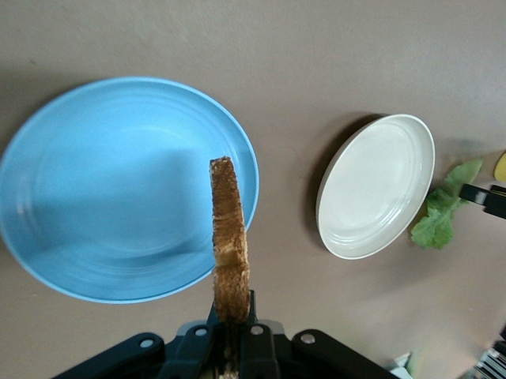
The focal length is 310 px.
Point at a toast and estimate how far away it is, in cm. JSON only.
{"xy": [228, 238], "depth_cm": 14.3}
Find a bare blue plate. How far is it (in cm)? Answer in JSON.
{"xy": [111, 198], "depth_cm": 25.4}
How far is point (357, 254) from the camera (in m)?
0.422
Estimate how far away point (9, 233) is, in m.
0.214
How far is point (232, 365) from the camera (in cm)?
12.2
